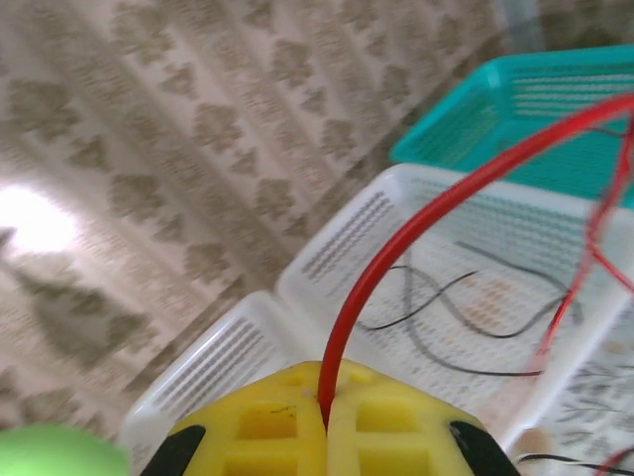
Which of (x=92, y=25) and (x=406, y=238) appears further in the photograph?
(x=92, y=25)

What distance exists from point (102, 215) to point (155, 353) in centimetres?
22.0

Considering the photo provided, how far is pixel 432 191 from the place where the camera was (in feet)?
1.725

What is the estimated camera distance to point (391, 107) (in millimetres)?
655

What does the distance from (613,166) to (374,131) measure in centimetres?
34.0

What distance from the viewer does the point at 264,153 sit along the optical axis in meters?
0.567

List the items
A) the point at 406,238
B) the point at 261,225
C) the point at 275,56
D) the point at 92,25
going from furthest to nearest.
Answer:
1. the point at 261,225
2. the point at 275,56
3. the point at 92,25
4. the point at 406,238

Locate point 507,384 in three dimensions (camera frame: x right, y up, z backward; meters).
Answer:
(0.187, -0.145, -0.383)

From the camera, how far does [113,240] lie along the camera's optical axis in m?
0.498

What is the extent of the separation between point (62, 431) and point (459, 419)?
15.10 inches

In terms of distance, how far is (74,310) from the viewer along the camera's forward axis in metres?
0.500

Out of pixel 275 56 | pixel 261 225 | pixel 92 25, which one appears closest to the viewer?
pixel 92 25

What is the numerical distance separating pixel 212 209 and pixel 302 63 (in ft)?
0.811

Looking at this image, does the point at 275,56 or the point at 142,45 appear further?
the point at 275,56

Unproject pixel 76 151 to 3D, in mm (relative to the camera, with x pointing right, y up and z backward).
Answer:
(-287, 103, -451)

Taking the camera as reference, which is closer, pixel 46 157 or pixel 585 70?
pixel 46 157

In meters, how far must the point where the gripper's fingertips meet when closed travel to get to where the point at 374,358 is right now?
0.413

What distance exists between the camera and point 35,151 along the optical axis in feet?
1.414

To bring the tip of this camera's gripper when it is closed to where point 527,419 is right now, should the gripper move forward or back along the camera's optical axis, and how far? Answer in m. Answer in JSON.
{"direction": "forward", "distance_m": 0.170}

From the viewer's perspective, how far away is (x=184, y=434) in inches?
2.42

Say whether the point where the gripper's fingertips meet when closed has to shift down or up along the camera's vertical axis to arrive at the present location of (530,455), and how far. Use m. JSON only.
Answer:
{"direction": "down", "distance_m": 0.157}

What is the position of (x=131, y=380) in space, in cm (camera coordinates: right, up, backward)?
(-27.9, -20.9, -56.4)

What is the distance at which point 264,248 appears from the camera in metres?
0.613

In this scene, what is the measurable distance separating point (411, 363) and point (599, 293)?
20.8 centimetres

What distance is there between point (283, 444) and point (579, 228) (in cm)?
39.7

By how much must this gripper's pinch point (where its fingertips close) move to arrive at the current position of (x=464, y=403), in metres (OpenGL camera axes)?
(0.145, -0.134, -0.298)

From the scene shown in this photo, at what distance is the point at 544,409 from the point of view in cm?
26.5
